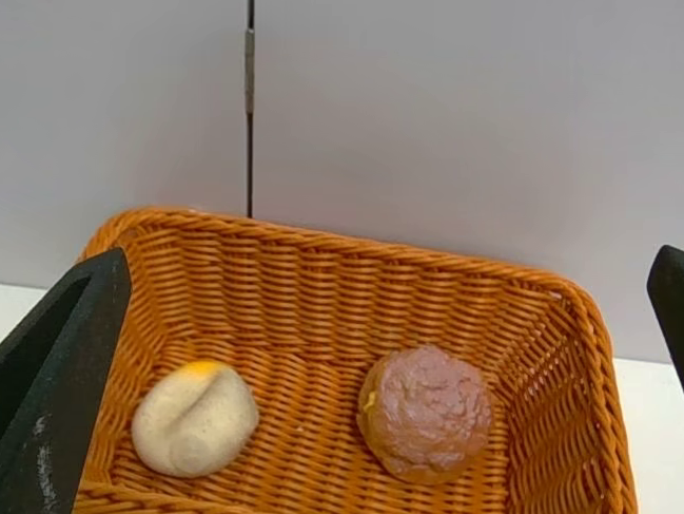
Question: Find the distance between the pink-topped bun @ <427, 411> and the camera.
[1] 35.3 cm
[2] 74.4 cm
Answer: 1

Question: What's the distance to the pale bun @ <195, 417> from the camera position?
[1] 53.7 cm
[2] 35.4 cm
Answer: 2

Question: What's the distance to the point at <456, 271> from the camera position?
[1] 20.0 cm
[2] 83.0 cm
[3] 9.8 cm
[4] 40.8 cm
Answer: 4

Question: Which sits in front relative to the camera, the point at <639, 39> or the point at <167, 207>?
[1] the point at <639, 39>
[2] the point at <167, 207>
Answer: 1

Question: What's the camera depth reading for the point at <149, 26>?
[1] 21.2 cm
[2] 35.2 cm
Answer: 2

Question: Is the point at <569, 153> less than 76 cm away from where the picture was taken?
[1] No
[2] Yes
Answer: 2

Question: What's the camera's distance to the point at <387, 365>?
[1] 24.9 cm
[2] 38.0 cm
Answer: 2

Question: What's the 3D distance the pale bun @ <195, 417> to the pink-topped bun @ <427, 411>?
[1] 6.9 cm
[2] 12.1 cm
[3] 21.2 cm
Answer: 2

